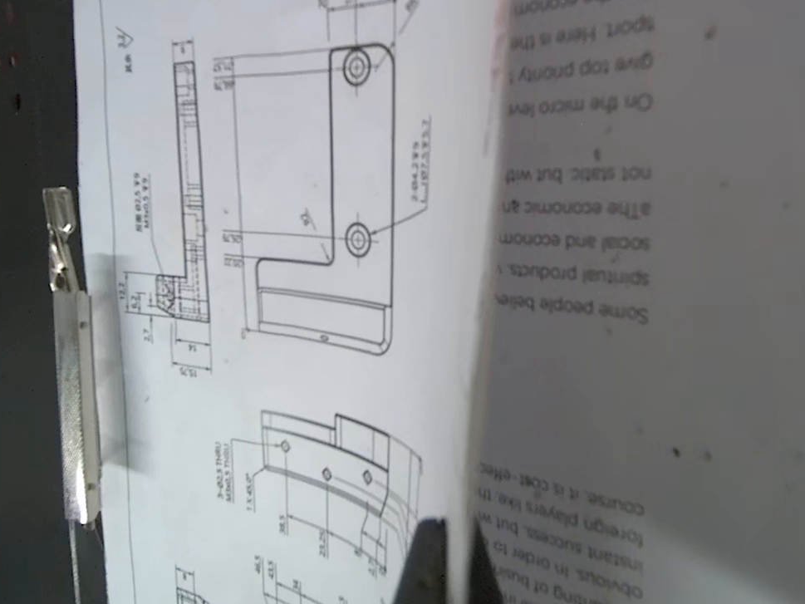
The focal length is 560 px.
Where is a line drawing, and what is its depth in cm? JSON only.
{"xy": [163, 295], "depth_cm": 18.0}
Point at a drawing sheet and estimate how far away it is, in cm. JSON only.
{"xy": [290, 52], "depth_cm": 14.8}
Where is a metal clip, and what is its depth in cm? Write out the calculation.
Position in the image: (74, 312)
Edge pixels: (62, 187), (85, 524)
Span in the image = √((85 − 62)² + (524 − 187)²) = 338 px
Real span ≈ 11.6 cm
Distance = focal length × real span / span in the image = 560 × 11.6 / 338 = 19.2 cm
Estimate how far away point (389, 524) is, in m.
0.148
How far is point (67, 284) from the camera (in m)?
0.196
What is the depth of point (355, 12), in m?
0.138
